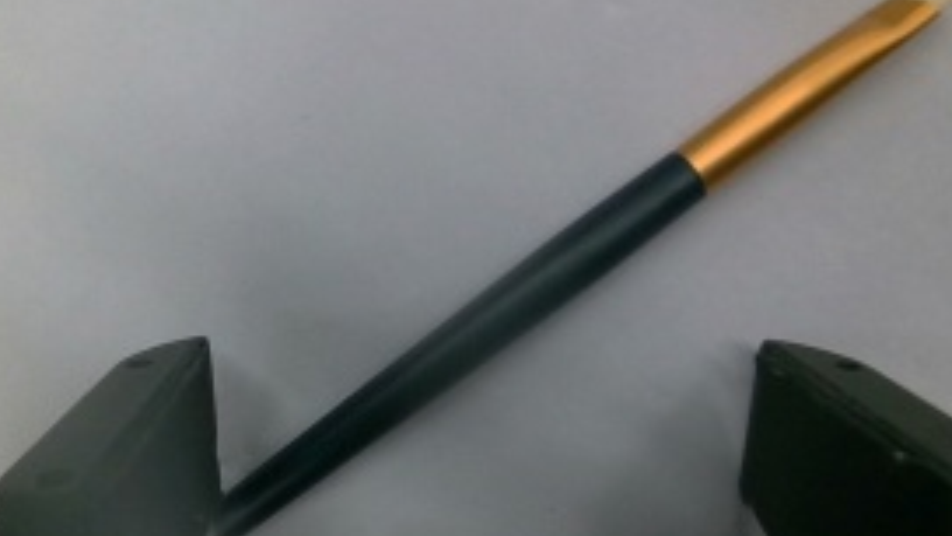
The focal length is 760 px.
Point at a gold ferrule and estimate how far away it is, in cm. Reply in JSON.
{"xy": [824, 71], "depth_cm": 9.7}
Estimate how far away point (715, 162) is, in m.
0.098
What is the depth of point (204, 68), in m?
0.108
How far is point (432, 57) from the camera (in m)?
0.106
